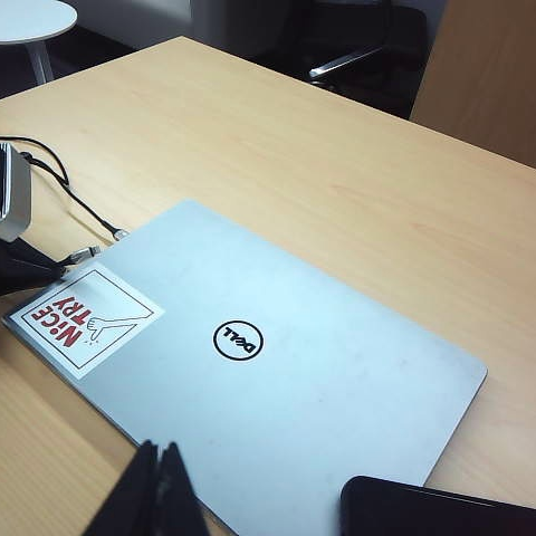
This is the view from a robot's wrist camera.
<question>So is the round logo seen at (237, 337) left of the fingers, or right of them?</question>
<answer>right</answer>
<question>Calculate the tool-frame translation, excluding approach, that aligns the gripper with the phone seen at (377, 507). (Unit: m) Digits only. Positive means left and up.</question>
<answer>[-0.107, -0.202]</answer>
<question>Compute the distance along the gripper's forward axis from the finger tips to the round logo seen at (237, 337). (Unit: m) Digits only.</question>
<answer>0.257</answer>
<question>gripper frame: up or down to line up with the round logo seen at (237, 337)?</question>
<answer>down</answer>
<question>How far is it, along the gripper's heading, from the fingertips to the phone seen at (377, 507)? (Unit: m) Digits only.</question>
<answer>0.126</answer>
